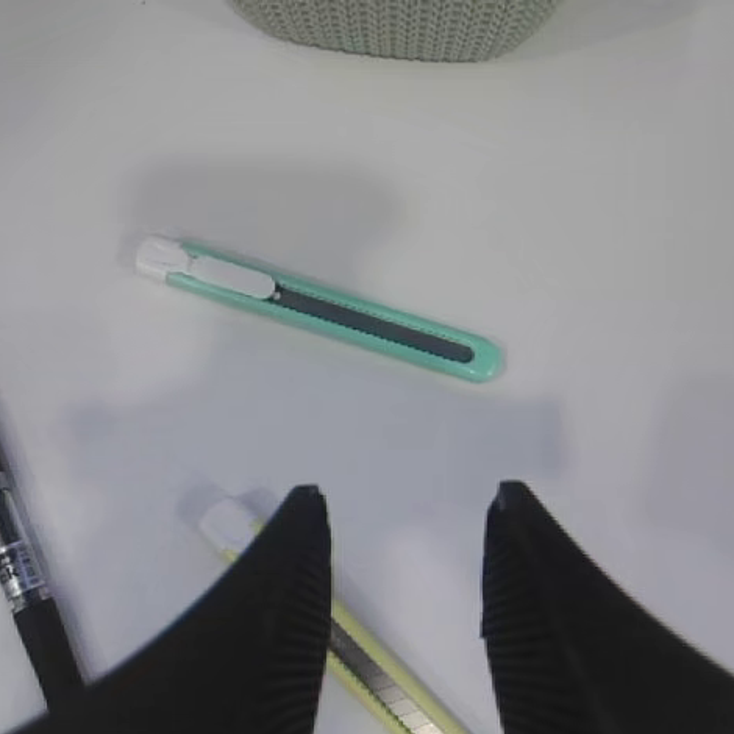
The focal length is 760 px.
<question>What's the left-right and up-down distance between where the gripper is pointing and the sage-green basket located at (409, 30), in m?</question>
<answer>0.006m right and 0.062m up.</answer>
<question>Quick sanity check: is the teal utility knife located at (191, 266) closer than 0.41m to the end effector tips?</question>
<answer>Yep.</answer>
<question>Guess how far the sage-green basket located at (409, 30) is from the lens. I need it in m.</question>
<answer>0.271m.</answer>
